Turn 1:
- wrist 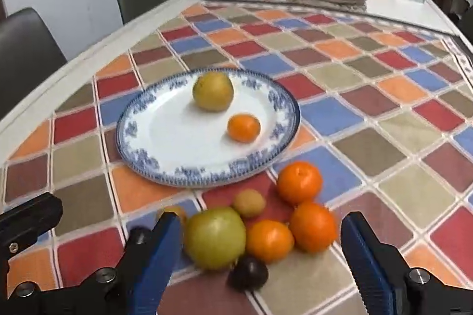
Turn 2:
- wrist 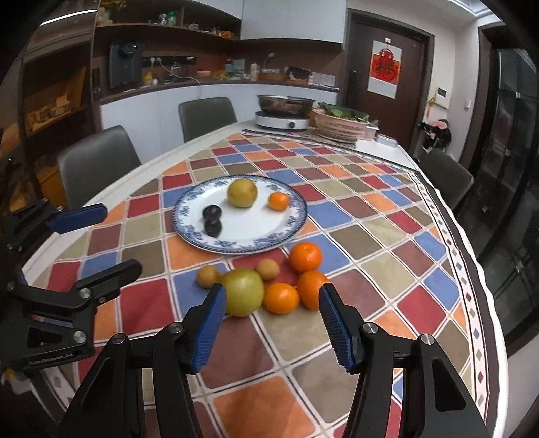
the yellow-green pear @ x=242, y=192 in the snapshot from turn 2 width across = 2.0 inches
